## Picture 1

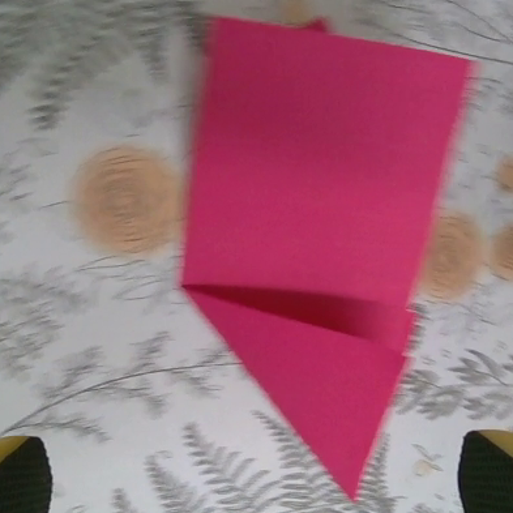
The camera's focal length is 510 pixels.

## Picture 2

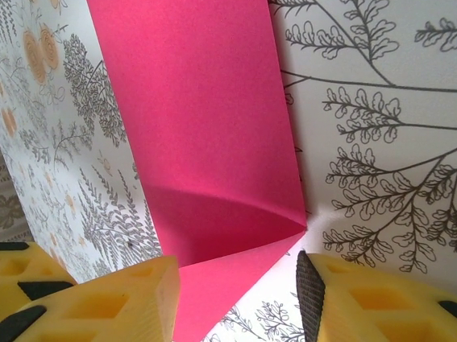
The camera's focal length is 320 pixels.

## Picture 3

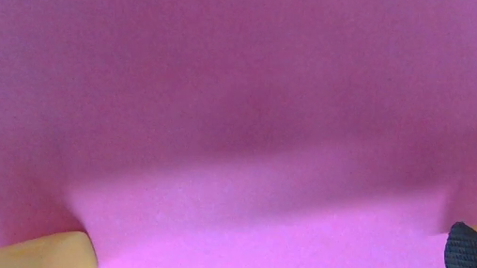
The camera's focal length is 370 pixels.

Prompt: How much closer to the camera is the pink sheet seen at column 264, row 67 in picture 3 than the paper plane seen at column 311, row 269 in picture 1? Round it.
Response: 0.12 m

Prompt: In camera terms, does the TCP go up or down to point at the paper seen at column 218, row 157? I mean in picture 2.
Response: Up

